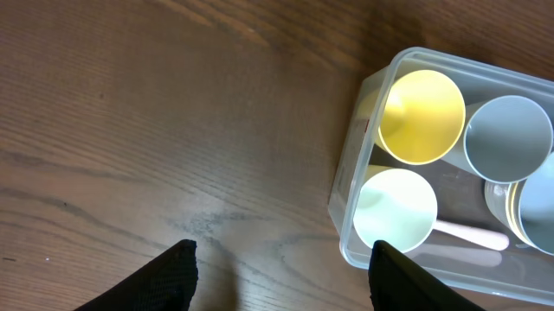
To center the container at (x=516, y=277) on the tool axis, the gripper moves 257mm to the right and 179mm down.
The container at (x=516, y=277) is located 344mm from the end effector's fingertips.
